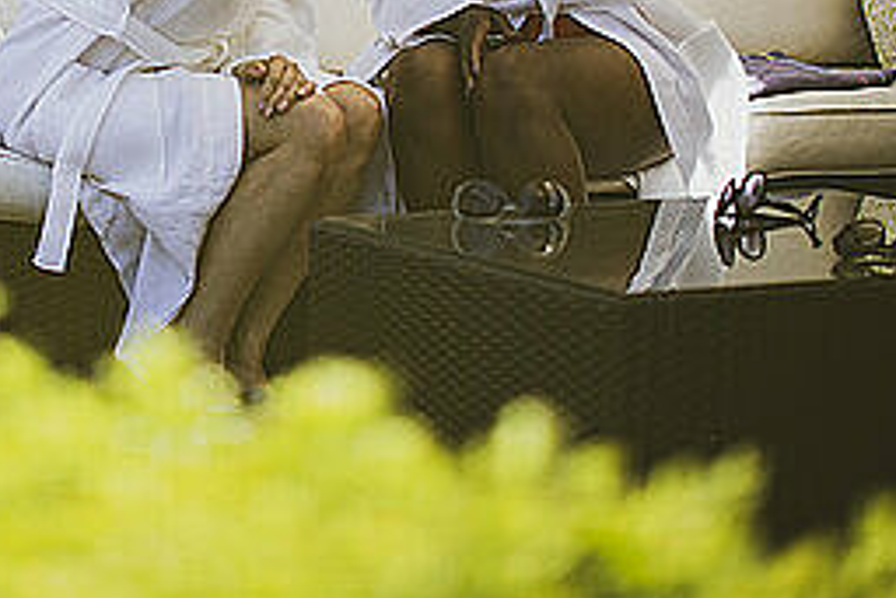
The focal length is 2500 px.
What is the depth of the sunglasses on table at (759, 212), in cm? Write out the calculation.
Opposite edges: (711, 218), (818, 218)
Physical size ≈ 13.8 cm
Size in the image = 818 − 711 = 107 px
Distance from the camera = focal length × physical size / size in the image = 2500 × 13.8 / 107 = 322.4 cm
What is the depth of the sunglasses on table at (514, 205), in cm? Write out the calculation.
Opposite edges: (451, 201), (575, 201)
Physical size ≈ 15.3 cm
Size in the image = 575 − 451 = 124 px
Distance from the camera = focal length × physical size / size in the image = 2500 × 15.3 / 124 = 308.5 cm
